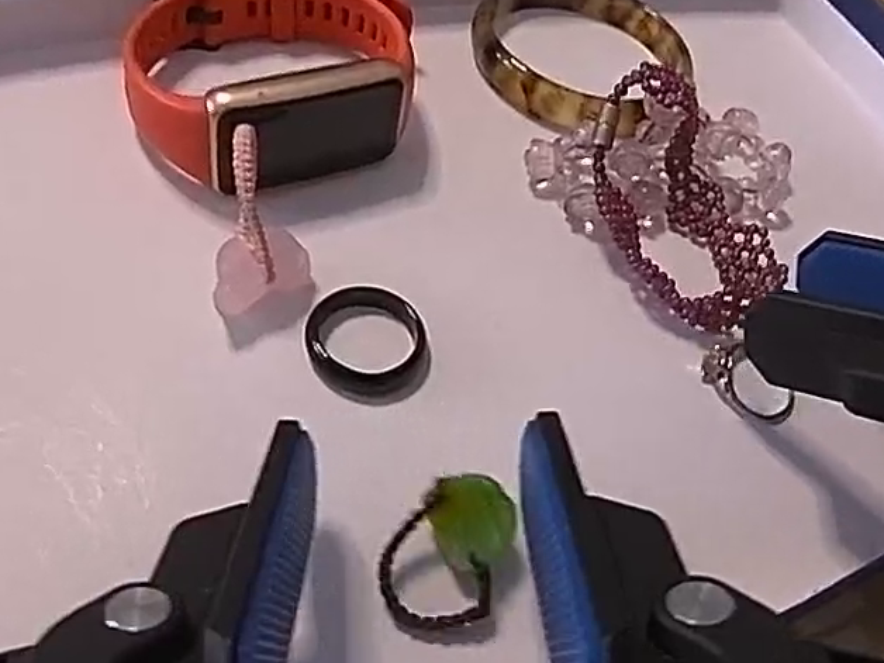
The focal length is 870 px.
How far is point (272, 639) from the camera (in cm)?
8.7
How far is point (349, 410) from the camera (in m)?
0.152
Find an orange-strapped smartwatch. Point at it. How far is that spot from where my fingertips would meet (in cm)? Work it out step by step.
Where the fingertips would meet: pixel (413, 447), depth: about 13.1 cm
Orange-strapped smartwatch: pixel (331, 118), depth: about 17.7 cm
Ahead = object depth - fingertip depth = 17.7 - 13.1 = 4.6 cm
Right of the fingertips: about -1.7 cm
Down from the fingertips: about -5.6 cm
Distance = sqrt(ahead^2 + right^2 + down^2) = sqrt(4.6^2 + (-1.7)^2 + (-5.6)^2) = 7.4 cm
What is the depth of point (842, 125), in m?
0.240
